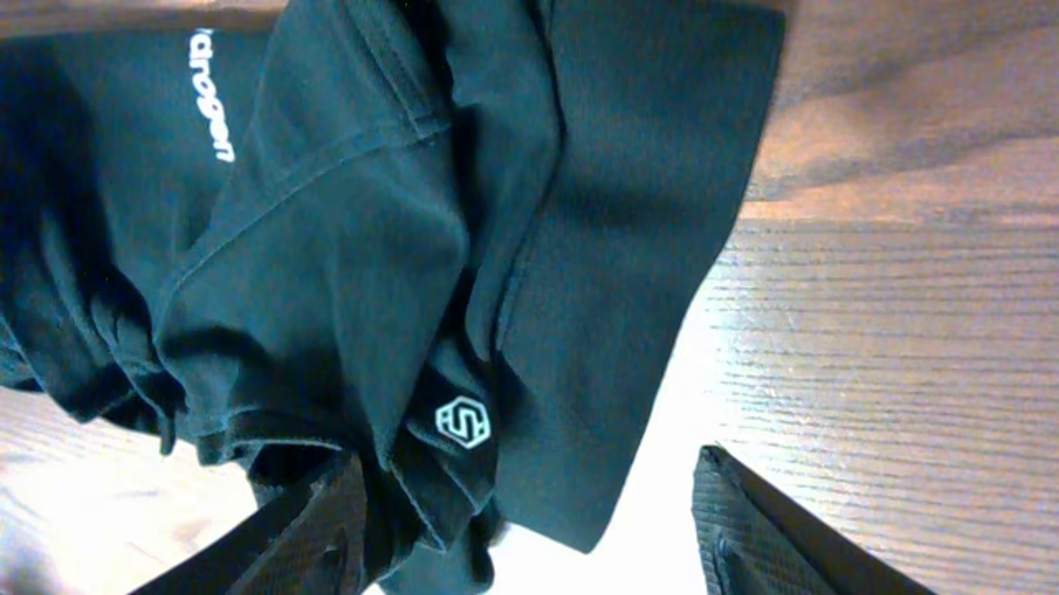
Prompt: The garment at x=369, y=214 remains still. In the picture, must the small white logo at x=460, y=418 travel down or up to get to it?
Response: up

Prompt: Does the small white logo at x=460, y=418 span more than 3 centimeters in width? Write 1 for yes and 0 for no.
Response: 0

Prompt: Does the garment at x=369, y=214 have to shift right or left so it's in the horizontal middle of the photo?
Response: right

